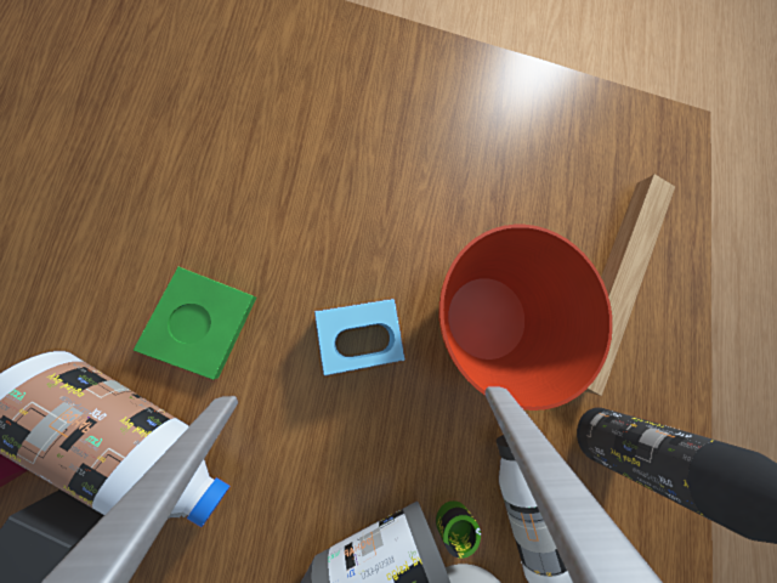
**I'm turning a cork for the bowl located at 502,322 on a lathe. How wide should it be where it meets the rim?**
15.2 cm

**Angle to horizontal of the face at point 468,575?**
79°

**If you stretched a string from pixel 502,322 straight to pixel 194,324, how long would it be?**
31.3 cm

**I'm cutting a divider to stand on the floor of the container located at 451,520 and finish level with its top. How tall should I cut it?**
1.9 cm

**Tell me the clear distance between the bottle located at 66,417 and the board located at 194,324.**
2.6 cm

